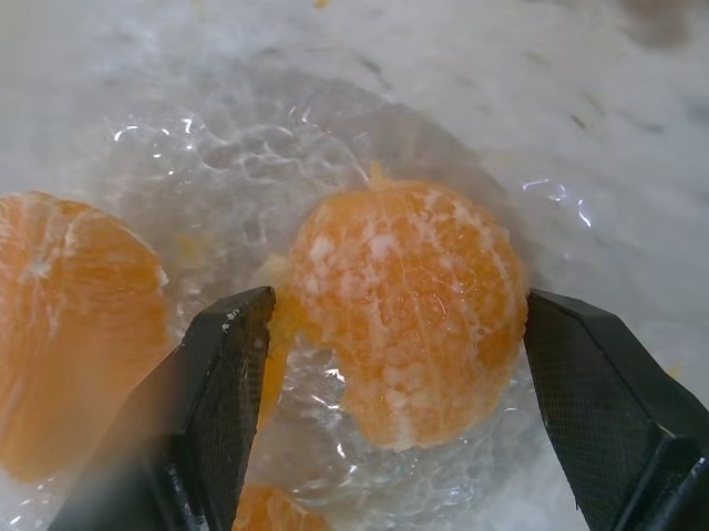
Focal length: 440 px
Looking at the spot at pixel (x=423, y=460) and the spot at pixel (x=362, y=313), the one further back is the spot at pixel (x=423, y=460).
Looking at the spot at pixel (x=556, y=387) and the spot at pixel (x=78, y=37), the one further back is the spot at pixel (x=78, y=37).
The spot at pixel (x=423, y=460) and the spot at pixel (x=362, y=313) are 5.2 centimeters apart.
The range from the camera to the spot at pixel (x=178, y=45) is 10.2 centimeters.
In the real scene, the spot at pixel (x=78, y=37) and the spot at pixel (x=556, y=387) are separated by 13.3 centimeters, point to point.
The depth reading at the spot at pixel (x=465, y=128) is 9.9 centimeters.
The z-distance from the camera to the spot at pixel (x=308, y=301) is 9.2 centimeters.
